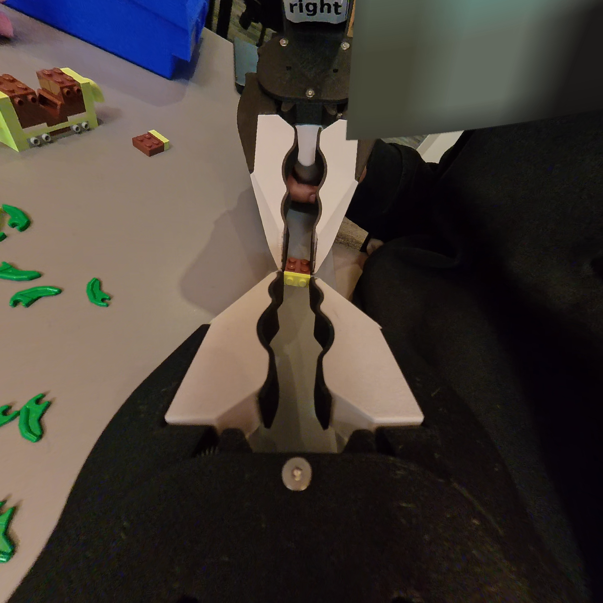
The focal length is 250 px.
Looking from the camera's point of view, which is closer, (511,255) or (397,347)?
(397,347)

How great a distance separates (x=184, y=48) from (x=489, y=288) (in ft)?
1.212

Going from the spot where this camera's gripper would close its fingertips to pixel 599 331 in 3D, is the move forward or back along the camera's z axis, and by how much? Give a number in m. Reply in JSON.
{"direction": "back", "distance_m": 0.030}

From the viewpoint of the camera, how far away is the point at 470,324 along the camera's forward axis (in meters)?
0.176

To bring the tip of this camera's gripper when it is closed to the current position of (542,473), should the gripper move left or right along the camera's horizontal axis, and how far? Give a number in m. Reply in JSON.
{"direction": "right", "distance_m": 0.125}

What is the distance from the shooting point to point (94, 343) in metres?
0.133

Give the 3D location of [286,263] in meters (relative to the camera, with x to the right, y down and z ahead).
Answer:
(-0.010, -0.024, 0.160)

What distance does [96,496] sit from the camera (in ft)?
0.164

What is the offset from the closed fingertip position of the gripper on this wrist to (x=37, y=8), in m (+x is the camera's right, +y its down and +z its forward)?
(-0.244, -0.257, 0.081)

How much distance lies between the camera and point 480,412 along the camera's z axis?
0.480 ft

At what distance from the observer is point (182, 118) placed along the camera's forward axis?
0.262 metres

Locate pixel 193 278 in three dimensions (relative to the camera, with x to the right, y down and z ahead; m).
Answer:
(-0.075, -0.016, 0.176)

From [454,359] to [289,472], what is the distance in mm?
155

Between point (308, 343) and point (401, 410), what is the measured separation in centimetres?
12.6

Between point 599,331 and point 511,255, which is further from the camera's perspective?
point 511,255

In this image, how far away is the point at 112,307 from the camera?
0.477 feet

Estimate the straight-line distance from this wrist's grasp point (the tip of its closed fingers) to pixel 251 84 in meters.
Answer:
0.134

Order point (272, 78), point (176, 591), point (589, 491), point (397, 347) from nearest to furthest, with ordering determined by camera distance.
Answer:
point (176, 591) < point (397, 347) < point (589, 491) < point (272, 78)

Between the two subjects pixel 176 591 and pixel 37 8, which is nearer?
pixel 176 591

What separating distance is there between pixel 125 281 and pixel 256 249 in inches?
3.83

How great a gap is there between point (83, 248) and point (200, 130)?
0.187m

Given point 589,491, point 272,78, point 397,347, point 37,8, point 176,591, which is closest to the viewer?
point 176,591

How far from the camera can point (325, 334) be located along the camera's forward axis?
0.103m

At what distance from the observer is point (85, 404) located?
11.9 cm

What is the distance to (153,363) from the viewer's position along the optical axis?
0.140m

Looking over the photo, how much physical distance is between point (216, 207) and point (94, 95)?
0.394 ft

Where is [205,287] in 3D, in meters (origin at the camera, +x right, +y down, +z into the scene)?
(-0.067, -0.010, 0.177)
